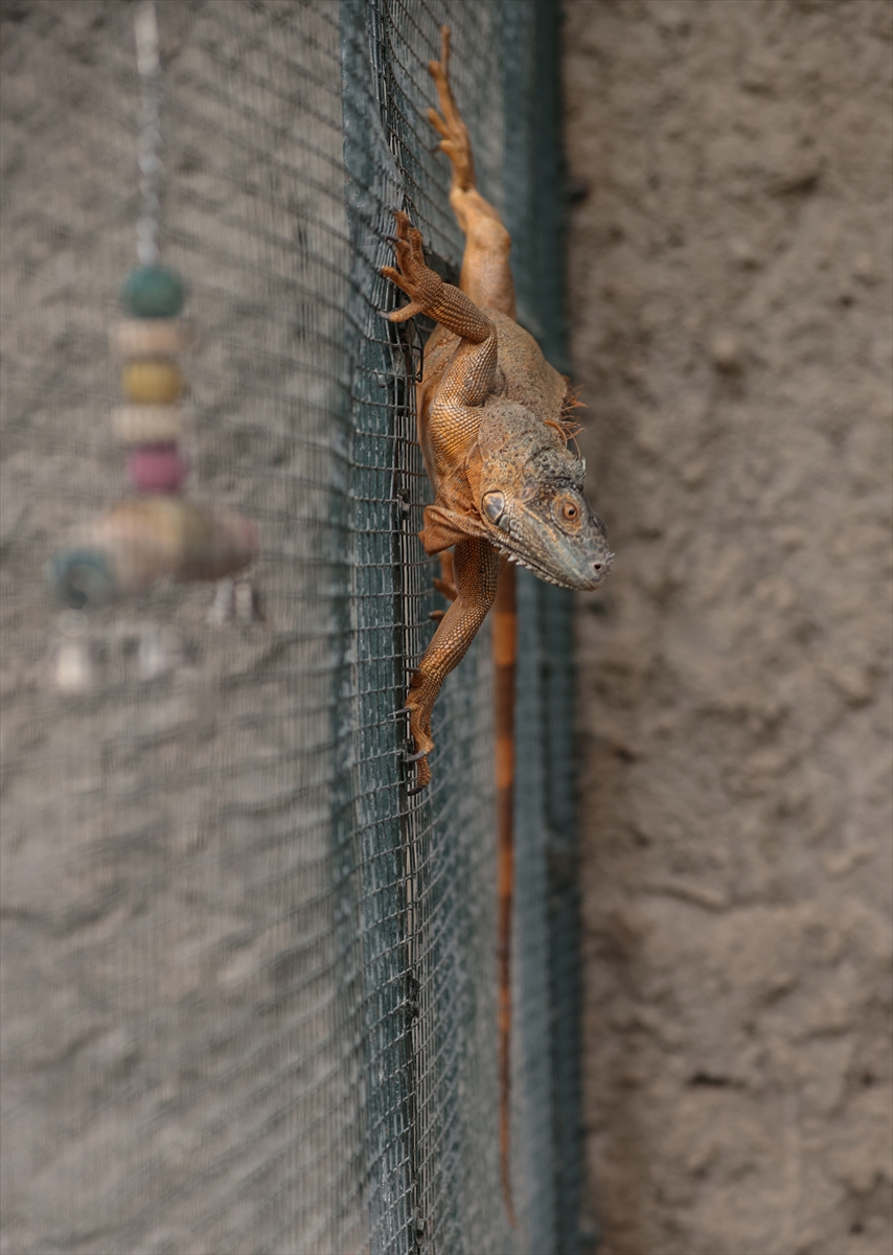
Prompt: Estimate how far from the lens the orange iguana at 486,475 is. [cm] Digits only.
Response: 71.8

